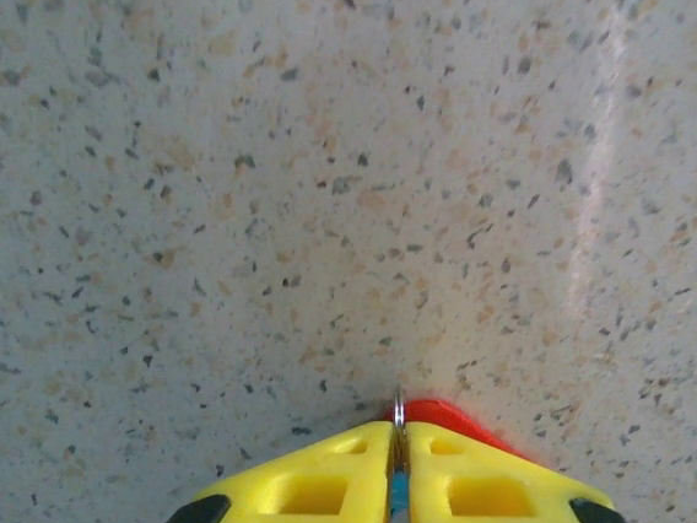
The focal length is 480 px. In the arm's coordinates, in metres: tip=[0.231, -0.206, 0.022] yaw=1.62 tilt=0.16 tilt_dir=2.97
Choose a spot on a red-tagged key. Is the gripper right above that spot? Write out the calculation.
Red-tagged key: pixel (450, 418)
Where the gripper would land: (397, 411)
Gap right in the picture ≈ 0.011 m
Gap up in the picture ≈ -0.001 m
Picture right, in the arm's axes = (cos(yaw), sin(yaw)) = (cos(1.62), sin(1.62)) = (-0.049, 0.999)
Picture up, in the arm's axes = (-sin(yaw), cos(yaw)) = (-0.999, -0.049)
Move = gap right × picture right + gap up × picture up = 0.011 × (-0.049, 0.999) + (-0.001) × (-0.999, -0.049) = (0.000, 0.011) m
New position = tip + move = (0.231, -0.206) + (0.000, 0.011) = (0.231, -0.195) m
Distance to move = √(0.000² + 0.011²) = 0.011 m
Lined up (within 0.02 m)? 0.011 < 0.02, so yes
